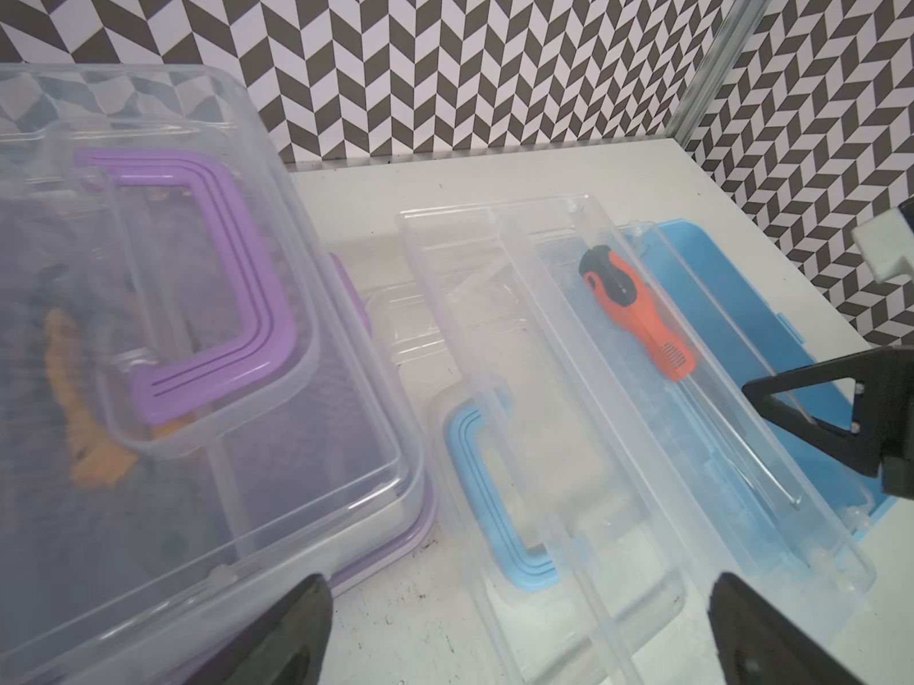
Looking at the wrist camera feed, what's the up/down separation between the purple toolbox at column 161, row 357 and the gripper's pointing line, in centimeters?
2.8 cm up.
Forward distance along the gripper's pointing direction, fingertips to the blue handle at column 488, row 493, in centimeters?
Approx. 12.4 cm.
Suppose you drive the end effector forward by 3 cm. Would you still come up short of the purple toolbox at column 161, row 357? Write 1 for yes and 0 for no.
1
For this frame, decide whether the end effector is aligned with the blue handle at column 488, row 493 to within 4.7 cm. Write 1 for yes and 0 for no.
0
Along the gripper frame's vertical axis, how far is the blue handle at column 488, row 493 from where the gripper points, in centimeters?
10.2 cm down.
